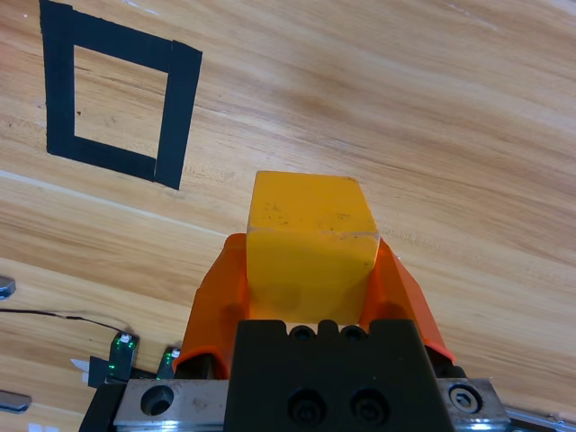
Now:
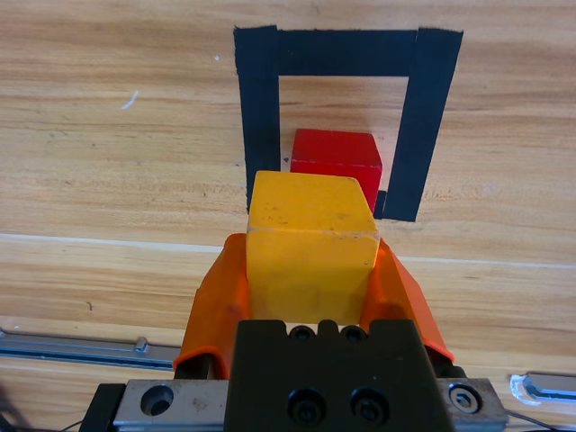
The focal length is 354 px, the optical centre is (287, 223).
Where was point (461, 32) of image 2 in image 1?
[201, 52]
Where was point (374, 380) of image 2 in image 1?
on the gripper
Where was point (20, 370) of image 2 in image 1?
out of view
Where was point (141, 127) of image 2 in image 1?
out of view
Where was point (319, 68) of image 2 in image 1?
[104, 48]
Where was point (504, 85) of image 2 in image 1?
[233, 98]
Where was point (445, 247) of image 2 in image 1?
[202, 217]
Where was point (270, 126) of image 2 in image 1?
[67, 82]
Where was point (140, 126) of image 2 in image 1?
out of view
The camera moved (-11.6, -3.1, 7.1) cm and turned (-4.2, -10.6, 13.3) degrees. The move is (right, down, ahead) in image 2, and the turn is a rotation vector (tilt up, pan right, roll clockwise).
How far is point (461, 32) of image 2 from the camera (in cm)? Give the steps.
In image 1: (201, 52)
Lens distortion: small
With the camera's turn undone = (201, 52) rotated by (4.2, 10.6, -13.3) degrees = (226, 43)
Disparity in x = 226 − 461 = -235 px
Pixels from centre = 226 − 287 = -61 px
Depth = (focal length × move right − pixels from centre × move ahead) / disparity = (354 × (-11.6) − (-61) × 7.1) / (-235) = (-4106.4 − (-433.1)) / (-235) = -3673.3 / (-235) = 15.6 cm
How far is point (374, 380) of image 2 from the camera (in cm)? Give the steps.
In image 1: it moves with the camera, so can't triangulate
Depth ≈ 6.9 cm
